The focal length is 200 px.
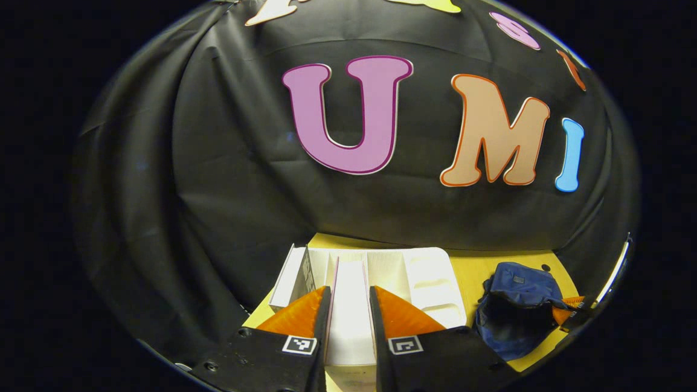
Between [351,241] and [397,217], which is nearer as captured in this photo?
[397,217]

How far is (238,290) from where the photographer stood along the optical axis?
0.573 meters

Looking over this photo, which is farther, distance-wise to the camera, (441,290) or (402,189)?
(402,189)

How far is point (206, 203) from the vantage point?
45.1cm

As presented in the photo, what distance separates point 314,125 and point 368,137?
121mm

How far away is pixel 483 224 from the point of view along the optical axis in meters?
0.476

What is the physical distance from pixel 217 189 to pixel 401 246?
1.954 ft

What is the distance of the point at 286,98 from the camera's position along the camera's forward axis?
368 mm

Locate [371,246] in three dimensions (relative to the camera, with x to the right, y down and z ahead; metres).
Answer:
(0.073, 0.186, 0.600)

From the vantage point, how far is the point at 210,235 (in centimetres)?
47.7

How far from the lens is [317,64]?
0.312 metres

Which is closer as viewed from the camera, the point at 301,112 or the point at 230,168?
the point at 301,112

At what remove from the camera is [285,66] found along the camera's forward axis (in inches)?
12.78

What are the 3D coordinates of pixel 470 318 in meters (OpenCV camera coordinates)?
(0.316, 0.361, 0.326)

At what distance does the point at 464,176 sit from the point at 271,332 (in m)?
0.475

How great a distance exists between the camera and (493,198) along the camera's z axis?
416 millimetres

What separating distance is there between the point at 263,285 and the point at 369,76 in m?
0.793

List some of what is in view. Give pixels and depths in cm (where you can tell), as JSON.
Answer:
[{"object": "schoolbag", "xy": [518, 309]}, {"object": "white bookshelf", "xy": [431, 276], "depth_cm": 32.0}, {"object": "white-edged book", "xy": [349, 327], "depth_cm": 8.9}]
